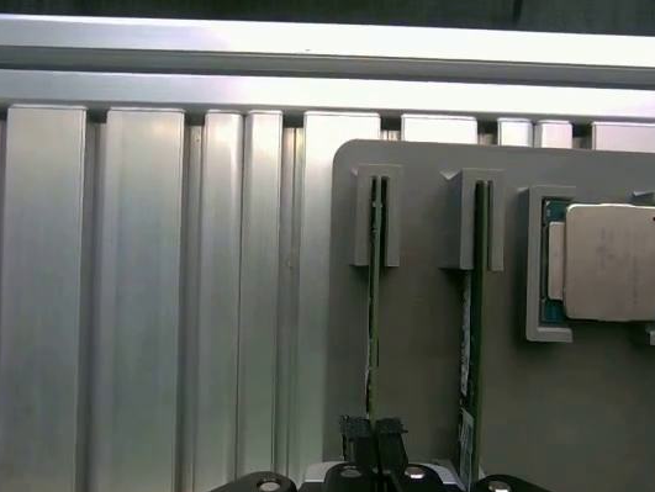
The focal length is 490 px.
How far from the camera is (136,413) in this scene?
0.196 m

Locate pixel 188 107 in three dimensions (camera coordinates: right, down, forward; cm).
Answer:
(-5.7, -5.6, 20.0)

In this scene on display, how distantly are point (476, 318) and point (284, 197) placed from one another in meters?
0.089

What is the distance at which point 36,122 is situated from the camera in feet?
0.654

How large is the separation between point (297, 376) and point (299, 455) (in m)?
0.032

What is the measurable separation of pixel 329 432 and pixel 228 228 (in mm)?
90

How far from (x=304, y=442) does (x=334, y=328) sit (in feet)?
0.157

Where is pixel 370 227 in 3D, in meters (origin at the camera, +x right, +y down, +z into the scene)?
(0.015, -0.006, 0.168)

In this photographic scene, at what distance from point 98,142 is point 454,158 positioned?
0.145m

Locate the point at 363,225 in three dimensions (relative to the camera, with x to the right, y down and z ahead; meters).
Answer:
(0.012, -0.007, 0.168)

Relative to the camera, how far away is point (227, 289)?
19.7cm

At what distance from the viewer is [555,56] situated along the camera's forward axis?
0.198m

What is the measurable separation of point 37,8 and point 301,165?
3.783ft

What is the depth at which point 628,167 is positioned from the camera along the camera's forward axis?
18.8cm

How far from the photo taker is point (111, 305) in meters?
0.198

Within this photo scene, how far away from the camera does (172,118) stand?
0.654ft

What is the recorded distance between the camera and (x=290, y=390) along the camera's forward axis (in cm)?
19.5

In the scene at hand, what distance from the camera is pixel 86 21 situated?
0.200 m
